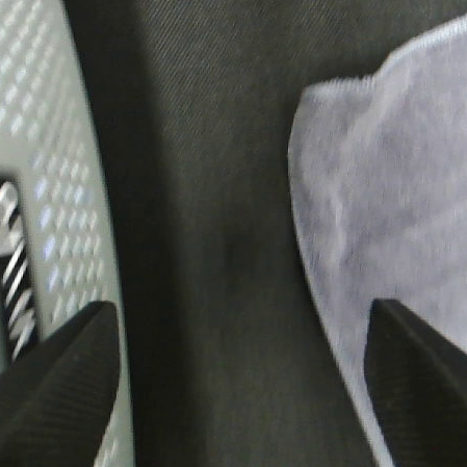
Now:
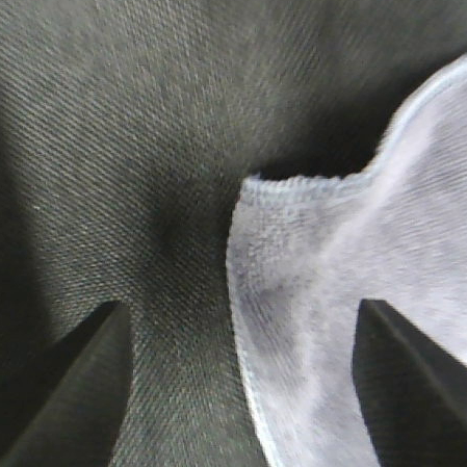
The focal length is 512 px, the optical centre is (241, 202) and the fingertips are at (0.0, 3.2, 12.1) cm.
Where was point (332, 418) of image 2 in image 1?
[353, 266]
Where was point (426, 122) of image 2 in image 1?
[408, 67]
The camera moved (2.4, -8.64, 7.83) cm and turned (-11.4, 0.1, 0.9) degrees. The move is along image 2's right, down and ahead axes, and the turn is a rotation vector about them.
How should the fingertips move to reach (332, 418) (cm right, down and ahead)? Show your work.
In image 1: (353, 266)
Lens distortion: small
With the camera's turn undone = (353, 266) rotated by (11.4, -0.1, -0.9) degrees = (352, 162)
Shift in y = 162 - 418 = -256 px
Pixels from centre = 162 - 202 = -40 px
Depth = (focal length * move down - pixels from centre * move ahead) / shift = (512 * (-8.64) - (-40) * 7.83) / (-256) = (-4423.68 - (-313.2)) / (-256) = -4110.48 / (-256) = 16.1 cm
Right of the camera = (x - centre x) * depth / focal length = (332 - 241) * 16.1 / 512 = 2.9 cm
Down from the camera = (y - centre y) * depth / focal length = (418 - 202) * 16.1 / 512 = 6.8 cm
From the fingertips = (right, down, depth) - fingertips = (2.9, 6.8, 16.1) - (0.0, 3.2, 12.1) = (2.9, 3.6, 4.0) cm
If I closed now, would that point be between the fingertips? no
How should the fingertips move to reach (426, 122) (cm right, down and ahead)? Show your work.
In image 1: (408, 67)
Lens distortion: small
With the camera's turn undone = (408, 67) rotated by (11.4, -0.1, -0.9) degrees = (417, -52)
Shift in y = -52 - 122 = -174 px
Pixels from centre = -52 - 202 = -254 px
Depth = (focal length * move down - pixels from centre * move ahead) / shift = (512 * (-8.64) - (-254) * 7.83) / (-174) = (-4423.68 - (-1988.82)) / (-174) = -2434.86 / (-174) = 14.0 cm
Right of the camera = (x - centre x) * depth / focal length = (426 - 241) * 14.0 / 512 = 5.1 cm
Down from the camera = (y - centre y) * depth / focal length = (122 - 202) * 14.0 / 512 = -2.2 cm
From the fingertips = (right, down, depth) - fingertips = (5.1, -2.2, 14.0) - (0.0, 3.2, 12.1) = (5.1, -5.4, 1.9) cm
If I closed now, would that point be between the fingertips? no
